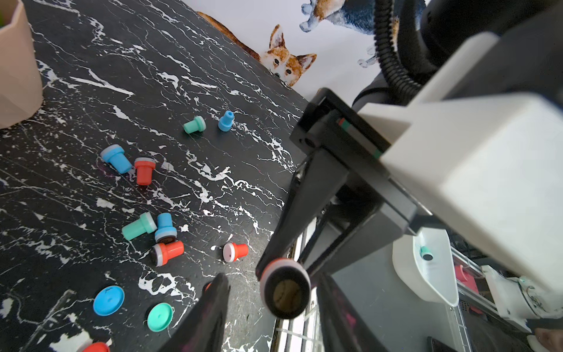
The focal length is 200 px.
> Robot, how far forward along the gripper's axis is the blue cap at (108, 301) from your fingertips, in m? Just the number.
0.073
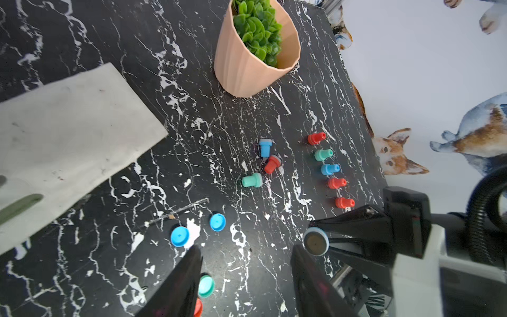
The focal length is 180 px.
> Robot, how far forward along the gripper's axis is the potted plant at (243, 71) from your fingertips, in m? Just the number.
0.252
